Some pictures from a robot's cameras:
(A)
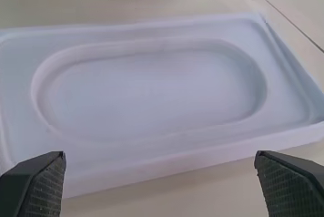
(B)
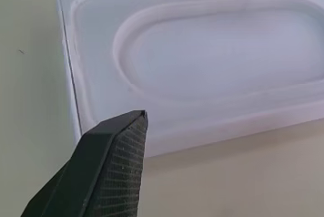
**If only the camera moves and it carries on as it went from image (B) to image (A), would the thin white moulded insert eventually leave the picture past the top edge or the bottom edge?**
the bottom edge

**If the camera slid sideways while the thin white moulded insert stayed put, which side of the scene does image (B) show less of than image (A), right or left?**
right

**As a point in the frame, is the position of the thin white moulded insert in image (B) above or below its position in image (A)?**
above

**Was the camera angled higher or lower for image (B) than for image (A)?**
lower

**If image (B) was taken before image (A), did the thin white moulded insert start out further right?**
yes

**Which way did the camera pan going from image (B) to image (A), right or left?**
right

